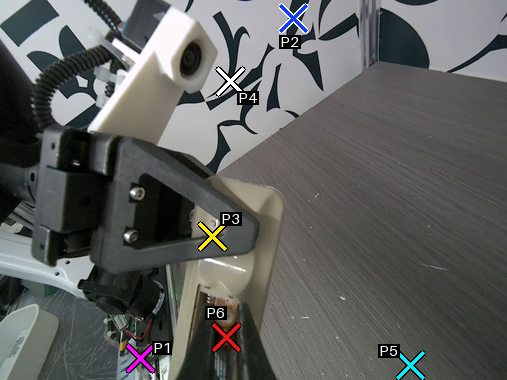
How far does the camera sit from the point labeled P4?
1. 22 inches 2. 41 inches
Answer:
1
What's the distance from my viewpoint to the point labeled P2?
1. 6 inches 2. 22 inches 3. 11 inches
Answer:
2
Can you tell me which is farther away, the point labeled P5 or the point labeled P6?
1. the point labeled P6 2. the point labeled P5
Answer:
2
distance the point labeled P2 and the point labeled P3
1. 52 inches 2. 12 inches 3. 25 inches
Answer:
3
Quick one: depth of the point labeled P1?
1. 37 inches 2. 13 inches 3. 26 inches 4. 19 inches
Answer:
2
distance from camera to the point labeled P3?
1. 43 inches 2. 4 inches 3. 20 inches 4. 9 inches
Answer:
2
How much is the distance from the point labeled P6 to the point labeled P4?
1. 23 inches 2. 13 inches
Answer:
1
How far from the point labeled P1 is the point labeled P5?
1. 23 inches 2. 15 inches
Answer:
2
